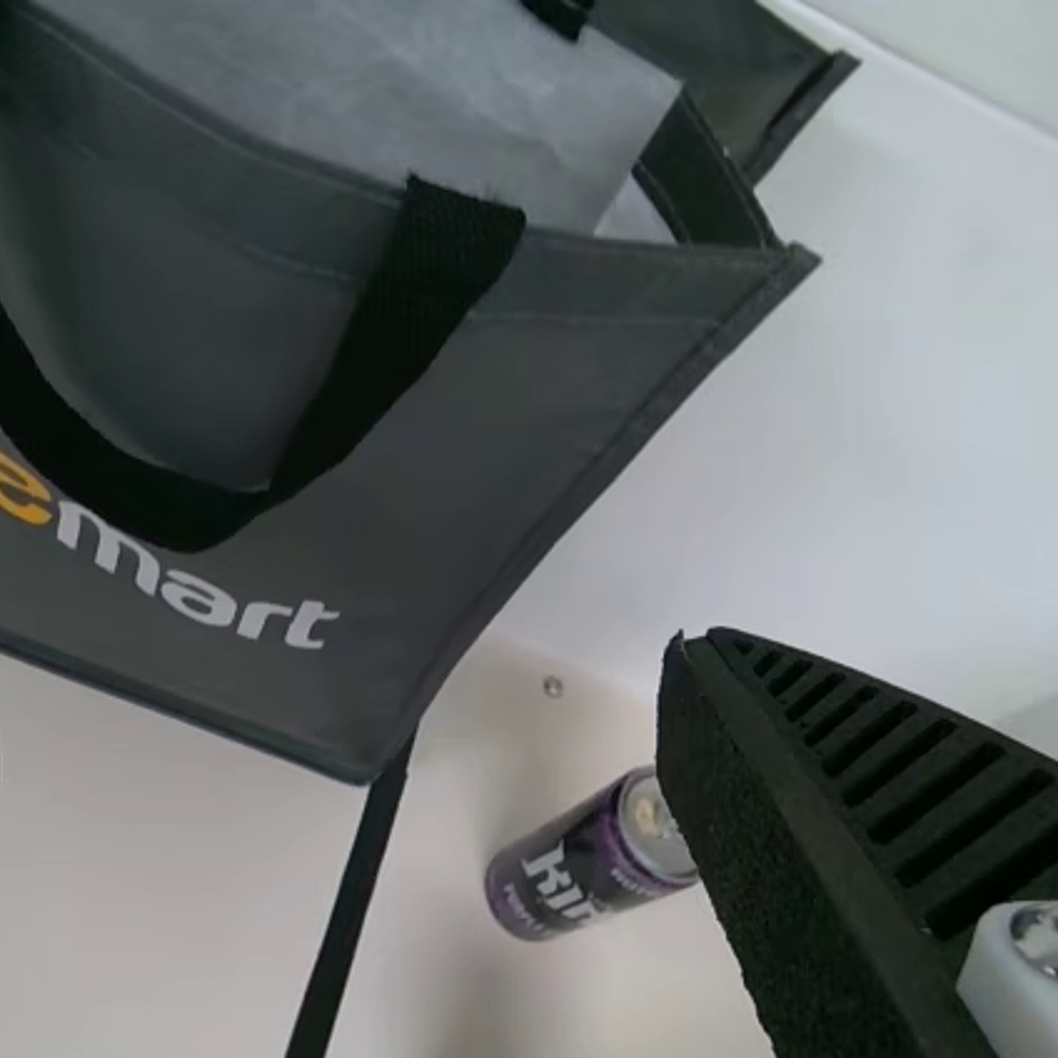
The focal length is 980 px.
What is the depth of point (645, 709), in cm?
65.6
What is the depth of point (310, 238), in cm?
21.6
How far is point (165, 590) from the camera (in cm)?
38.4
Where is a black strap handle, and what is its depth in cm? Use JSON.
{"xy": [452, 243], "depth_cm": 20.6}
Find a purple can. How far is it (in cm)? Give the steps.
Pixel: (612, 854)
Opposite edges: (562, 818), (604, 914)
Apparent size = sqrt((604 - 562)**2 + (914 - 818)**2) = 105 px
Real size ~ 4.9 cm
Depth = focal length * real size / apparent size = 980 * 4.9 / 105 = 45.7 cm
